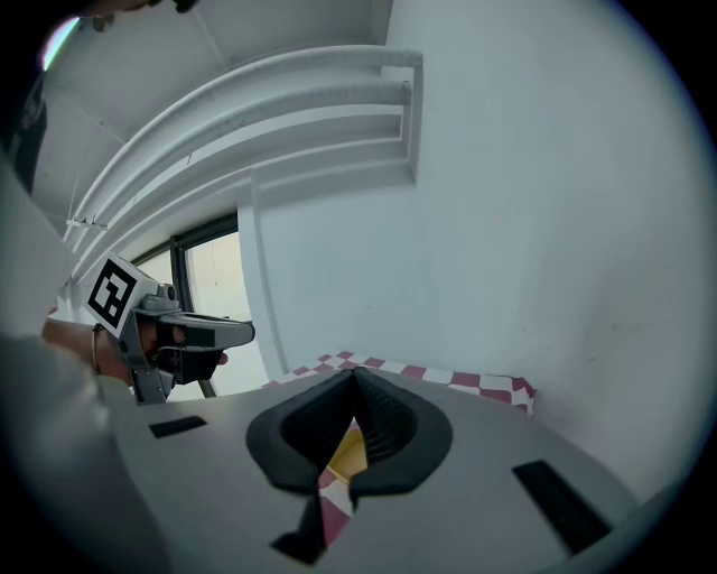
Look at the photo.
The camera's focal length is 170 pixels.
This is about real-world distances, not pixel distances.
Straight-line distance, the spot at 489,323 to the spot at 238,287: 1.526m.
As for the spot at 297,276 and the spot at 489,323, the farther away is the spot at 297,276.
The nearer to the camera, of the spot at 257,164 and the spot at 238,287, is the spot at 257,164.
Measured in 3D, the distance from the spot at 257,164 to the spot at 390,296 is 1.180m.
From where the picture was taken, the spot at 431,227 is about 0.833m away.
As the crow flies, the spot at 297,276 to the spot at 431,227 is 0.769m.
